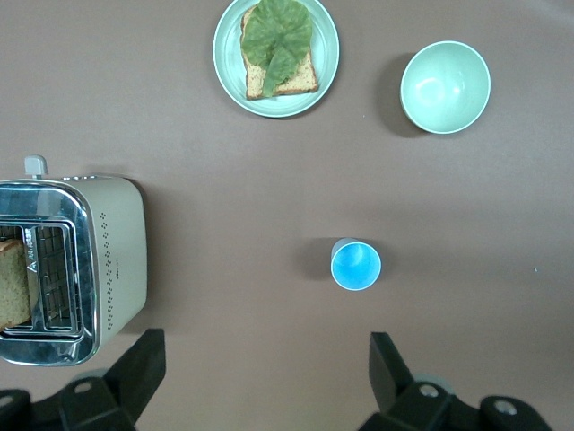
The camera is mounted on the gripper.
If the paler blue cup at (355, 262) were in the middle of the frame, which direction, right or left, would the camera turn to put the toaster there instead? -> left
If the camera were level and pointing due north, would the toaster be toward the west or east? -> west
